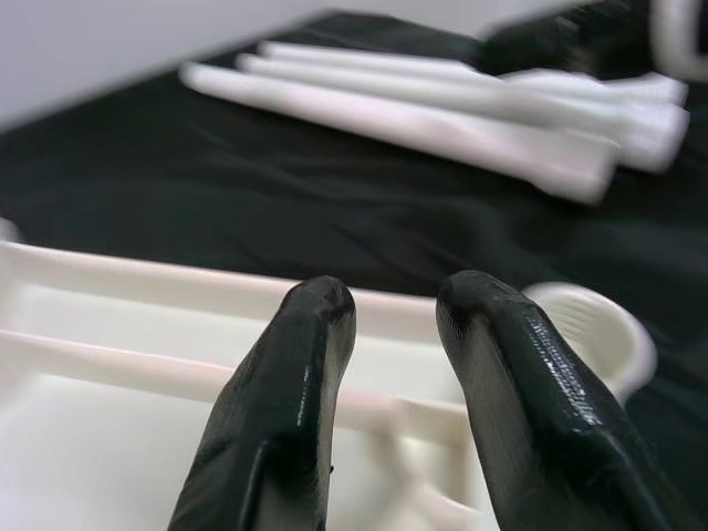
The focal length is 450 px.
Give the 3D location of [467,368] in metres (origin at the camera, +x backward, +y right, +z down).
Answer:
(-0.084, 0.020, 0.019)

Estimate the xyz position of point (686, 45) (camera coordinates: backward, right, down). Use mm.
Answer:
(-210, 151, -102)

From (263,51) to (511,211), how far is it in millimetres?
399

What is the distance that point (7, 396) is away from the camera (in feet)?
0.694

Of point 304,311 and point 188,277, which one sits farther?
point 188,277

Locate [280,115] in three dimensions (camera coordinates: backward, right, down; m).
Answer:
(-0.453, -0.080, -0.150)

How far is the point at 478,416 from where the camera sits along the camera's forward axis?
0.256 feet

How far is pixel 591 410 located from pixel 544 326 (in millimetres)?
15

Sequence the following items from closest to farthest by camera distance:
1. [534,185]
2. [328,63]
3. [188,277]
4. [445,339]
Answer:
[445,339] → [188,277] → [534,185] → [328,63]

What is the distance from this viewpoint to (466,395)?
87 mm

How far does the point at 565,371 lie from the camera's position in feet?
0.204

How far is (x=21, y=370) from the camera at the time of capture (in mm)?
218

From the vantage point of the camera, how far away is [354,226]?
12.50 inches

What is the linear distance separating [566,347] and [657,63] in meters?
0.223

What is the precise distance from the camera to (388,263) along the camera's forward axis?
11.37 inches

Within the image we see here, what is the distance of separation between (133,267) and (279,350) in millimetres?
209

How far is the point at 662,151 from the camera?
12.59 inches

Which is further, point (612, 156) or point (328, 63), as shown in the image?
point (328, 63)

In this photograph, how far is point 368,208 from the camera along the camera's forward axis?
0.330 meters

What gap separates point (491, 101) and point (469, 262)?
17.0cm

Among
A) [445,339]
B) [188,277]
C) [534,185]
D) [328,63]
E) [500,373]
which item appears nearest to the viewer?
[500,373]

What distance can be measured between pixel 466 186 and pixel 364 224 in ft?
0.283

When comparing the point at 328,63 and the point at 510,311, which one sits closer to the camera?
the point at 510,311
